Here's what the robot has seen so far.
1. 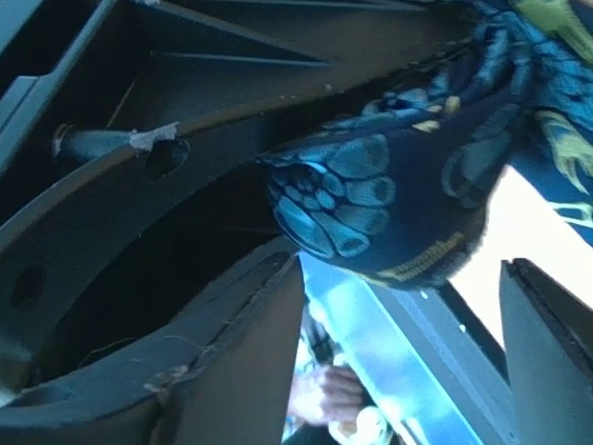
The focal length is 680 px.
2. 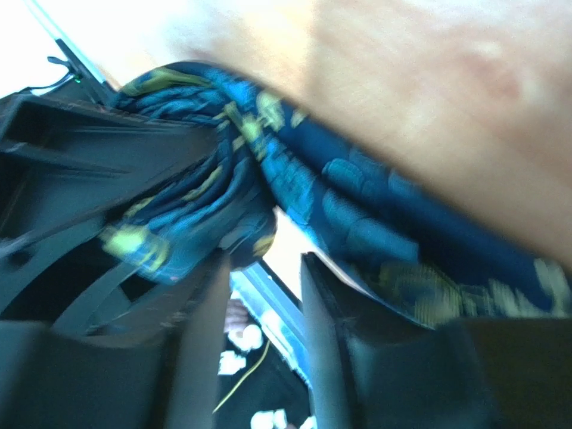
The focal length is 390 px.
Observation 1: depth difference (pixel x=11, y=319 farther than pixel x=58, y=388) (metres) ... 0.03
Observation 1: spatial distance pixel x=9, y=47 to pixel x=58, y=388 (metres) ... 0.09
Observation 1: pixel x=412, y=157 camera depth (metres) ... 0.13
